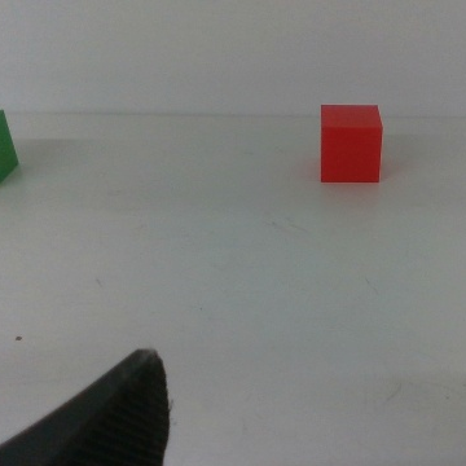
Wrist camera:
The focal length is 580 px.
how far do the fingers have to go forward to get to the red cube
[cm] A rough figure will do.
Still 37 cm.
Is the arm lined up on the red cube, give or take 2.1 cm?
no
